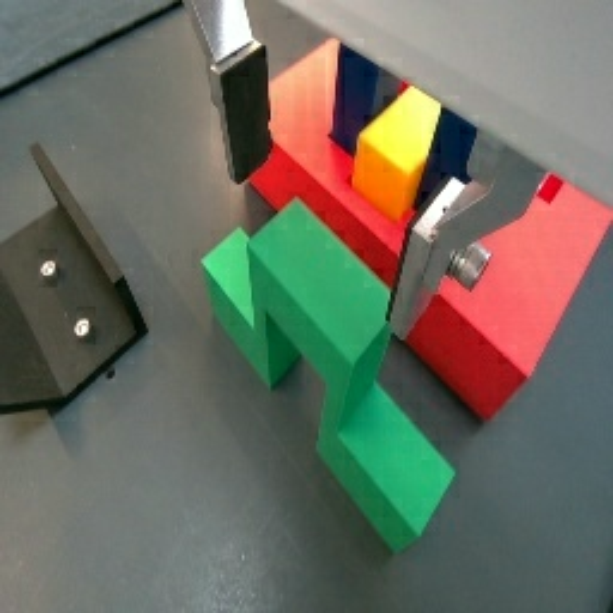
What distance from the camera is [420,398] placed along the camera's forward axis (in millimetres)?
240

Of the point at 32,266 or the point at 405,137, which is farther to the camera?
the point at 32,266

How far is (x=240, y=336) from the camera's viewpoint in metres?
0.235

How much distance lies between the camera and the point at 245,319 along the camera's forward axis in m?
0.211

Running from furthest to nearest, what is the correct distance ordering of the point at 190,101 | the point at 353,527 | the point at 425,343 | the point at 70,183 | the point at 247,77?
the point at 190,101
the point at 70,183
the point at 425,343
the point at 353,527
the point at 247,77

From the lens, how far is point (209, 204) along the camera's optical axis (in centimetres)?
30.5

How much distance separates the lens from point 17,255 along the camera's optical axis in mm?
271

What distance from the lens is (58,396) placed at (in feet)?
0.733

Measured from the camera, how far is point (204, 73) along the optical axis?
0.382 m

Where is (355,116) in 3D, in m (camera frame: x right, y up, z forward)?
(0.036, 0.091, 0.237)

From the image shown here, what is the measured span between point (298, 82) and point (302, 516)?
0.760ft

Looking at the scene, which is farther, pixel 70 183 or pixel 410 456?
pixel 70 183

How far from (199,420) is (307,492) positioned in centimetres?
7.3

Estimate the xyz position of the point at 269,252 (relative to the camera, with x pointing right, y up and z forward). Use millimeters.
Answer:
(-13, 17, 159)

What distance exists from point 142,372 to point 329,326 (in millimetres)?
152

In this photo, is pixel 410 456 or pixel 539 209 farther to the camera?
pixel 539 209

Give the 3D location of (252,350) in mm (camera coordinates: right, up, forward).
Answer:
(-29, -20, 228)

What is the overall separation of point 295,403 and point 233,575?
0.262ft

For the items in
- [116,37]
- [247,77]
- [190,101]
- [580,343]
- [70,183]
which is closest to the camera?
[247,77]

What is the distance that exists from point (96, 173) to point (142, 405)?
0.571 feet

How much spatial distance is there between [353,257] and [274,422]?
10.7 centimetres

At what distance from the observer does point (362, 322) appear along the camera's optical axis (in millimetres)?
145

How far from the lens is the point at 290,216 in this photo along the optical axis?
167 millimetres
